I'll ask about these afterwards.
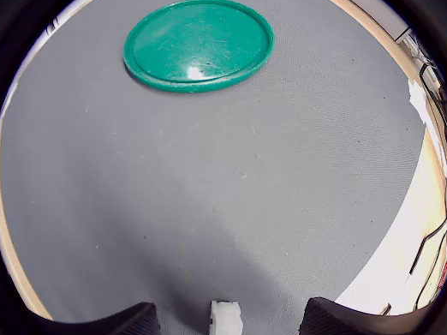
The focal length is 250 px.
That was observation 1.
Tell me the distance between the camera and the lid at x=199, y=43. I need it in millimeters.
~113 mm
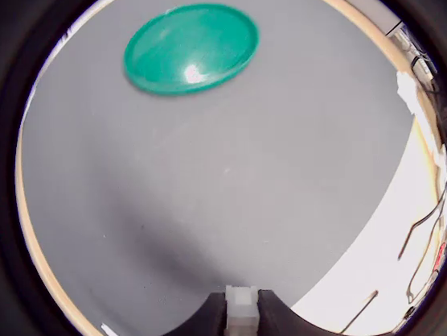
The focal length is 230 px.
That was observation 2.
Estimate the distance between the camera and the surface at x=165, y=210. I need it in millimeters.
~106 mm
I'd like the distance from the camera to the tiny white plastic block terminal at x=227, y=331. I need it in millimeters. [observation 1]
~70 mm
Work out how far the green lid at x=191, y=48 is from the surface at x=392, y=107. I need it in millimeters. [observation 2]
~158 mm
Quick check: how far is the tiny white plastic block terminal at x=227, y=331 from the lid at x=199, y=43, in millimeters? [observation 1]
~136 mm
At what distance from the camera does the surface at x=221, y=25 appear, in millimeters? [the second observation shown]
~118 mm
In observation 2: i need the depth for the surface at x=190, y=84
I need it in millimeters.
~108 mm
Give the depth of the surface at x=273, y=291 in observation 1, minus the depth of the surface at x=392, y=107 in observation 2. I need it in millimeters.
-29 mm
